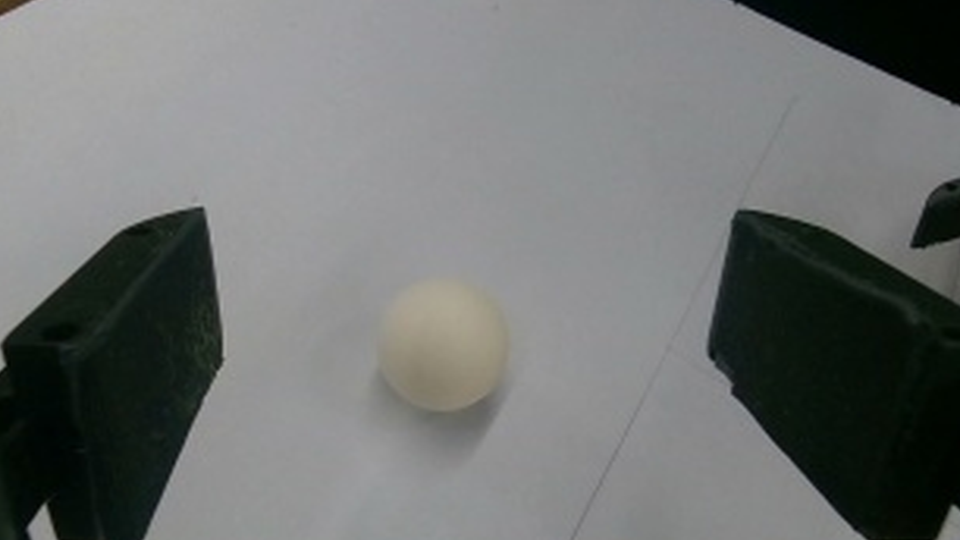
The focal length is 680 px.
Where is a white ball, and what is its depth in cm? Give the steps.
Location: (443, 343)
Opposite edges: (442, 280), (442, 409)
Apparent size = 409 - 280 = 129 px
Actual size ≈ 3.7 cm
Depth = focal length * actual size / apparent size = 680 * 3.7 / 129 = 19.5 cm
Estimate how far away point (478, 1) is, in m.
0.349
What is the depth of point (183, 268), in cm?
9.3
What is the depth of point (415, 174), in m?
0.273
